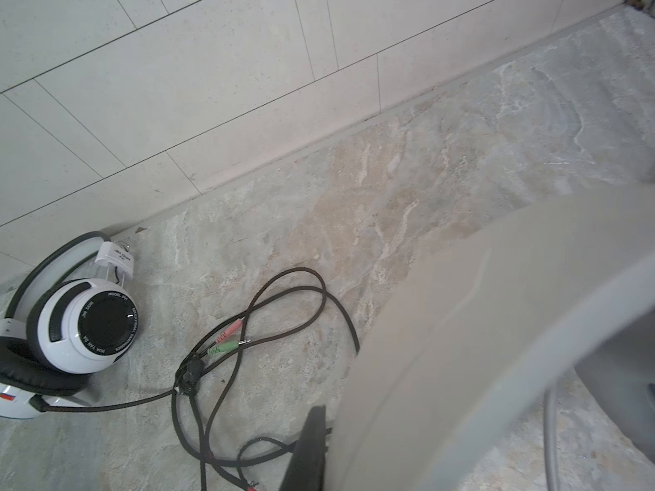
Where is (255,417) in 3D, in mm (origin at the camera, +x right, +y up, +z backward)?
(-75, -168, -282)

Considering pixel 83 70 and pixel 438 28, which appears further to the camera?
pixel 438 28

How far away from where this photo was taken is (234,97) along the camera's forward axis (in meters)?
0.396

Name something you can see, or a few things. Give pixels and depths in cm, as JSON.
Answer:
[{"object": "small white slider block", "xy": [115, 255], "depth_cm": 37.4}]

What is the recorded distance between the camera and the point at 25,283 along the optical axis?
1.316ft

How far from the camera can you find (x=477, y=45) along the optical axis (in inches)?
18.04

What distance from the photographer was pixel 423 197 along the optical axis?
0.365 m

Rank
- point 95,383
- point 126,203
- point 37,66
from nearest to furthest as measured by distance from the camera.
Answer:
point 37,66 → point 95,383 → point 126,203

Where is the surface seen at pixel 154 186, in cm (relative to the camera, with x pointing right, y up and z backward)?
(-27.4, 8.6, -45.1)

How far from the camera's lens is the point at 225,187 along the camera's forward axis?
459mm

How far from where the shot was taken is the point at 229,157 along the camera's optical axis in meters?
0.457

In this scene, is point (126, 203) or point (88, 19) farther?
point (126, 203)

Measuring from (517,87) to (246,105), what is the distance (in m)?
0.400

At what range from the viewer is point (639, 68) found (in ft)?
1.275

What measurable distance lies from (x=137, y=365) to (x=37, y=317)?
0.110 m

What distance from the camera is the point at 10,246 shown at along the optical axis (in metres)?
0.443

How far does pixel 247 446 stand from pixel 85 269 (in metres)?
0.374

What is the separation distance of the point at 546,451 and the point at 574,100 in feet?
1.363
